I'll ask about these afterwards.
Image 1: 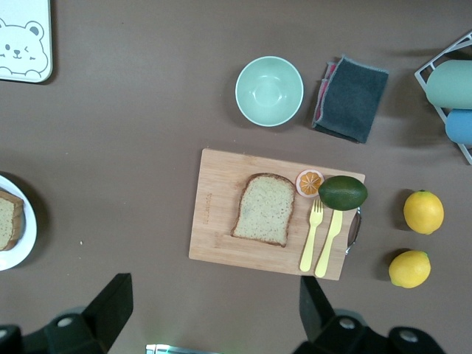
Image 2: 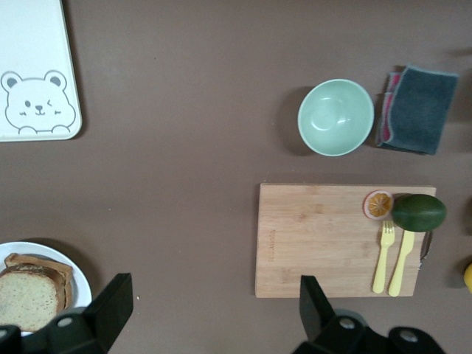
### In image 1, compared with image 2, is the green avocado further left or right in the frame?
Left

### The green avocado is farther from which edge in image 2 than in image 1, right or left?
Left

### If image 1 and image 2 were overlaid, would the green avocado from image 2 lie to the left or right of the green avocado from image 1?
Right

